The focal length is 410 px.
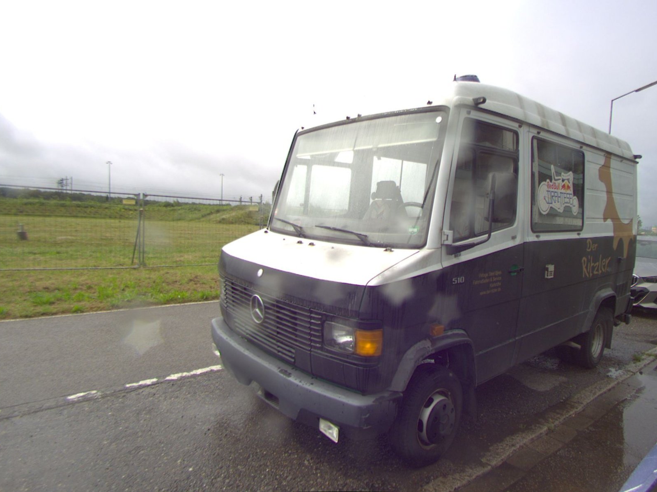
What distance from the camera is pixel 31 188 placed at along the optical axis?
951 centimetres

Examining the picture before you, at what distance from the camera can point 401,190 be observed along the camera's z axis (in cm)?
515

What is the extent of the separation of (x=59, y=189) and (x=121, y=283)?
3.59 meters

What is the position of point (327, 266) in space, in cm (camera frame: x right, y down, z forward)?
(0, 12, 252)

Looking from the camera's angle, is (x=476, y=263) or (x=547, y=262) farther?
(x=547, y=262)

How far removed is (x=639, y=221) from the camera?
515 cm

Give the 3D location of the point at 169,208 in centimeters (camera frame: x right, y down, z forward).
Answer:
(-422, -95, 1101)

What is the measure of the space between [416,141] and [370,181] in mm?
1943

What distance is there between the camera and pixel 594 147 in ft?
13.4

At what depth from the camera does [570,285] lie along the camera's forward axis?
3.83 metres

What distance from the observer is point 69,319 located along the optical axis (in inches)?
218

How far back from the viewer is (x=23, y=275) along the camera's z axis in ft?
29.0

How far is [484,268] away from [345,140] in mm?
1539

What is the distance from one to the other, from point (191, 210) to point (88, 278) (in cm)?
333

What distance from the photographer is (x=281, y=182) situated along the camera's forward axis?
4.03m

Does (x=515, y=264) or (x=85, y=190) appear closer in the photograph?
(x=515, y=264)

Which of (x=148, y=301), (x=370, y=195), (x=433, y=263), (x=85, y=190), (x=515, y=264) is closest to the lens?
(x=433, y=263)

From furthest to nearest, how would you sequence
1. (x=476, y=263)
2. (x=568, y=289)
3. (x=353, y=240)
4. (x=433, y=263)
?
(x=568, y=289) → (x=353, y=240) → (x=476, y=263) → (x=433, y=263)

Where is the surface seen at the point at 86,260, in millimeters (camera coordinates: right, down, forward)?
(-7339, 436, 12717)

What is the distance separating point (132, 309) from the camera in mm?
6201

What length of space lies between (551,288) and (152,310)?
5.32 meters

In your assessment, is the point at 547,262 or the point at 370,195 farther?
the point at 370,195

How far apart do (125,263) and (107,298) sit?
5.29 meters
